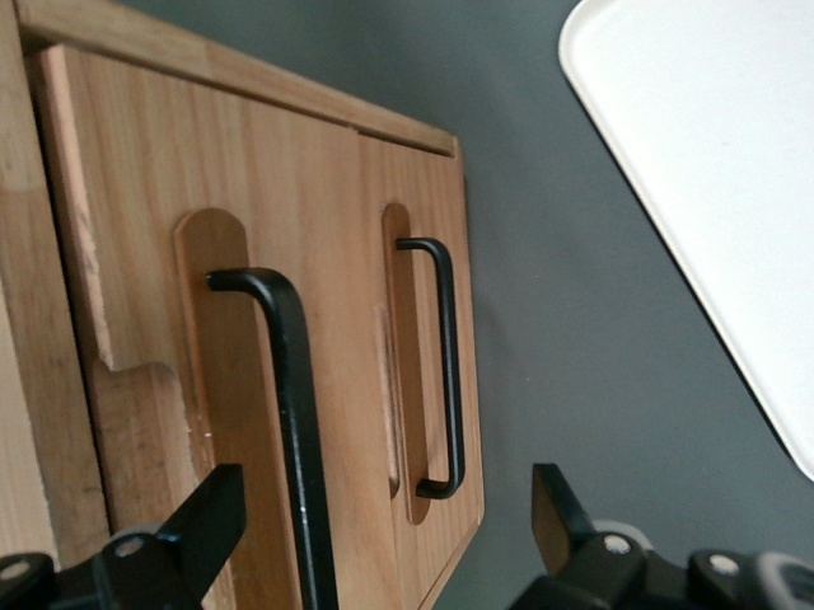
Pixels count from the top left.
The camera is 40.1 centimeters above the table.
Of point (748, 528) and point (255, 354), point (748, 528) is lower.
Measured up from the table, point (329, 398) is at 21.9 centimeters.
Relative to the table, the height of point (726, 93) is 0.0 centimeters.
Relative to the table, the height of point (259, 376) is 26.8 centimeters.
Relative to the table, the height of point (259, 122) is 24.3 centimeters.
